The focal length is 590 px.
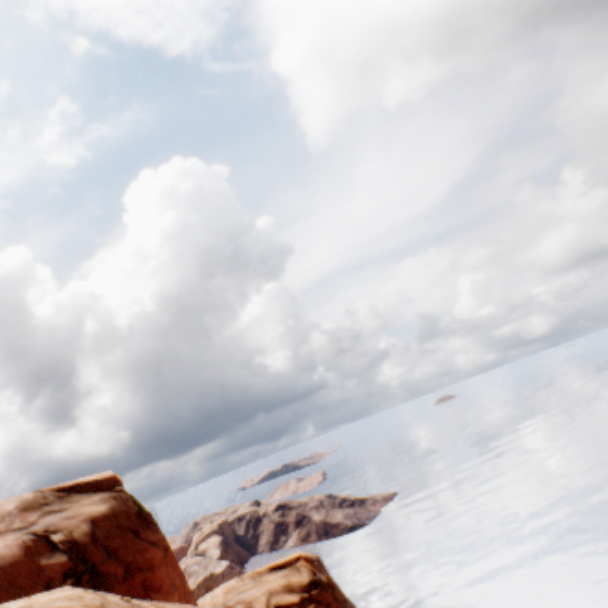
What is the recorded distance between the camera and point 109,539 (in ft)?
54.6

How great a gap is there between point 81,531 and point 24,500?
9.05 feet

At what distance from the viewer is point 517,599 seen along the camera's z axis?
69.3m

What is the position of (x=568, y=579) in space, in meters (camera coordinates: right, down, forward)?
(27.72, 30.82, 70.37)

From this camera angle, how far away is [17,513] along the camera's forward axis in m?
16.6

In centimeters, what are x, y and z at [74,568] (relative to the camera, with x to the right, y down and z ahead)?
(-613, 706, 1433)

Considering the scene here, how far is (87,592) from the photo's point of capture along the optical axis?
11442 mm

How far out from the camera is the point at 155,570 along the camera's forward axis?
1674cm

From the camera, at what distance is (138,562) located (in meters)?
16.4

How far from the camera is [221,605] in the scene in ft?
105

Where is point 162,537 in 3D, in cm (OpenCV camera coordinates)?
(-469, 760, 1804)

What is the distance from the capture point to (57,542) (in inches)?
592

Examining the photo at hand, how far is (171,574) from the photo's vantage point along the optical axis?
56.9 feet
